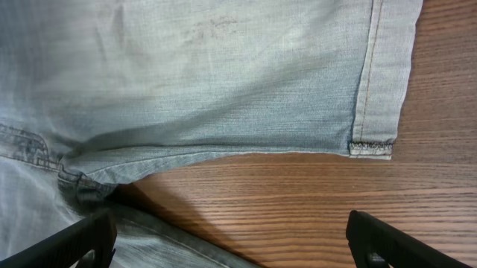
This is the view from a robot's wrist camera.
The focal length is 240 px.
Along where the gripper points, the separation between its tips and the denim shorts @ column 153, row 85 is 0.158 meters.
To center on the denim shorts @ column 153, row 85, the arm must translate left.
